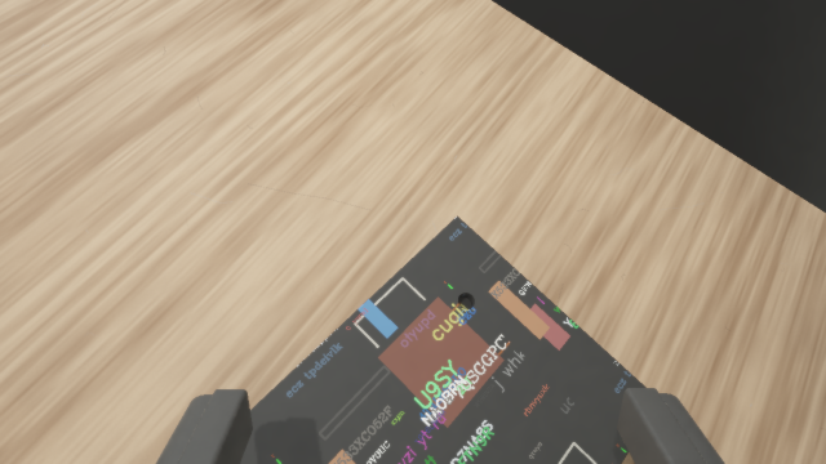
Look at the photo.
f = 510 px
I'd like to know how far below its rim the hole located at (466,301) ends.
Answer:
0.5 cm.
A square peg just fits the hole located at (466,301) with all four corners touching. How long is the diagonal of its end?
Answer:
0.7 cm.
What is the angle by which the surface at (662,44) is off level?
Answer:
90 degrees.
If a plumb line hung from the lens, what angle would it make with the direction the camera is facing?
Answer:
27 degrees.
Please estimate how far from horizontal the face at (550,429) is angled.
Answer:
0 degrees.
